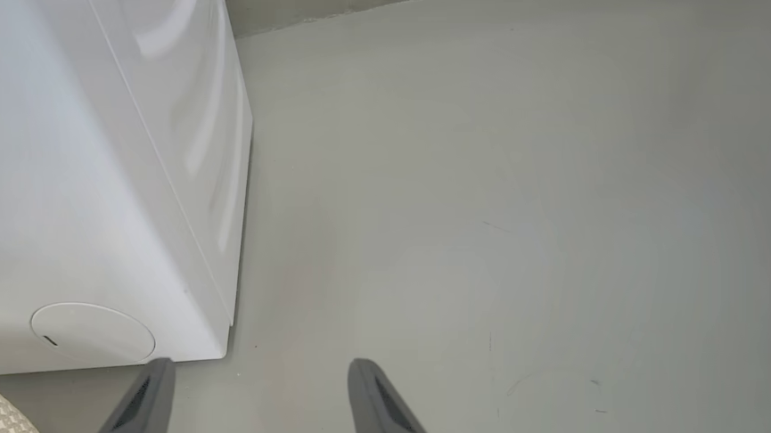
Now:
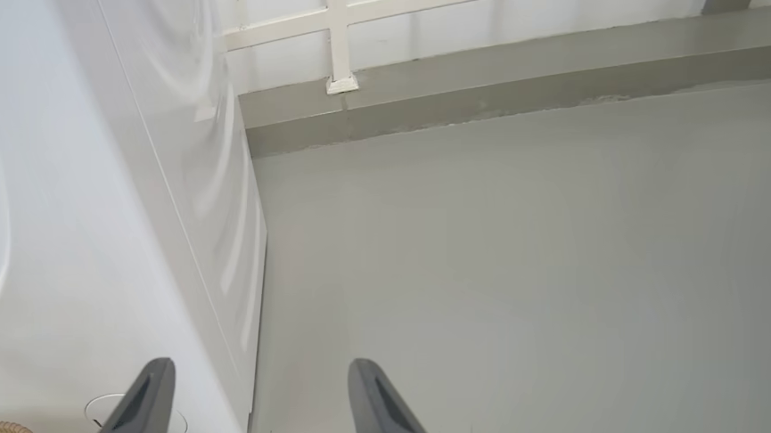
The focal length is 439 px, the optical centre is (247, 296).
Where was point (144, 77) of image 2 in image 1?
out of view
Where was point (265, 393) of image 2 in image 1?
[249, 304]
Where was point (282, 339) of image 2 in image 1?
[269, 242]
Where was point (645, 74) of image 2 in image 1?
out of view
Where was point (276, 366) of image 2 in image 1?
[262, 274]
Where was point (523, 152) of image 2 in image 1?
[558, 19]
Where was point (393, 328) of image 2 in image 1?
[399, 226]
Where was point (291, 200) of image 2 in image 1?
[282, 84]
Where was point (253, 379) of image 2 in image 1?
[235, 289]
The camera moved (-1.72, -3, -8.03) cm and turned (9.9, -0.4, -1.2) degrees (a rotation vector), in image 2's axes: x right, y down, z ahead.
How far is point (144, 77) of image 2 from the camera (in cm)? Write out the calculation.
Same point in image 1: out of view, so can't triangulate
Depth ≈ 28.6 cm
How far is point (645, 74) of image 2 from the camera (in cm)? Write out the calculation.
Same point in image 1: out of view, so can't triangulate
Depth ≈ 77.4 cm
